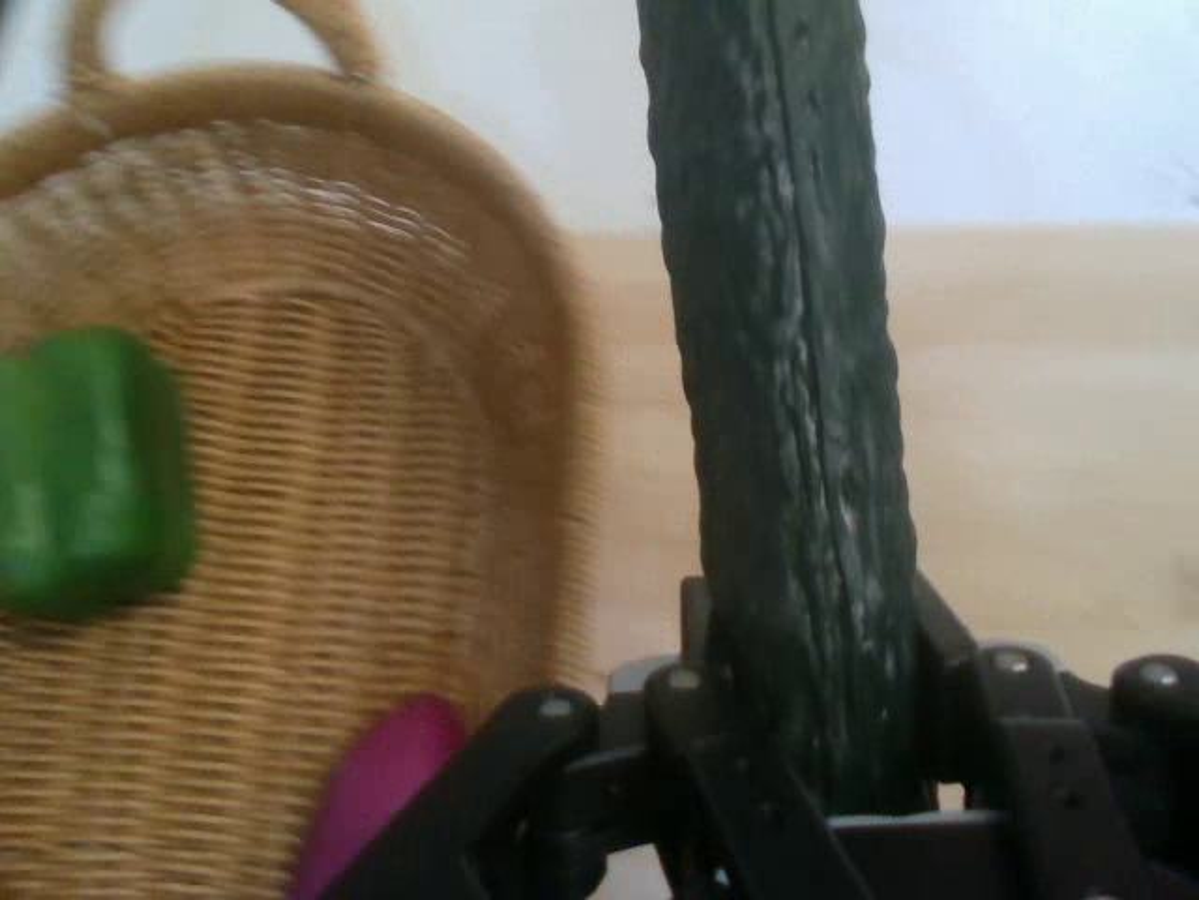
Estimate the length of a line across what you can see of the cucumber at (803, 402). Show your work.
Actual size ≈ 2.7 cm
Opposite edges: (691, 414), (896, 393)
Size in the image = √((896 - 691)² + (414 - 393)²) = 206 px
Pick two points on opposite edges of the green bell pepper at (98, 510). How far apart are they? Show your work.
Actual size ≈ 9.0 cm
Opposite edges: (98, 327), (98, 615)
Size in the image = 615 - 327 = 288 px
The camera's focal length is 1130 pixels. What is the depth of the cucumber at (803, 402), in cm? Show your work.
Depth = focal length · actual size / size in the image = 1130 · 2.7 / 206 = 14.8 cm
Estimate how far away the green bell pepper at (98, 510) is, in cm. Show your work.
Depth = focal length · actual size / size in the image = 1130 · 9.0 / 288 = 35.3 cm
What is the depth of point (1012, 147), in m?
0.411
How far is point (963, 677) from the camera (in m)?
0.138
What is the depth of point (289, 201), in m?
0.413
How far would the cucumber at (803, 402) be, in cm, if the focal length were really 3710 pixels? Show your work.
Depth = focal length · actual size / size in the image = 3710 · 2.7 / 206 = 48.6 cm
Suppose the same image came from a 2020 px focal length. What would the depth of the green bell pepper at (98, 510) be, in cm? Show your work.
Depth = focal length · actual size / size in the image = 2020 · 9.0 / 288 = 63.1 cm
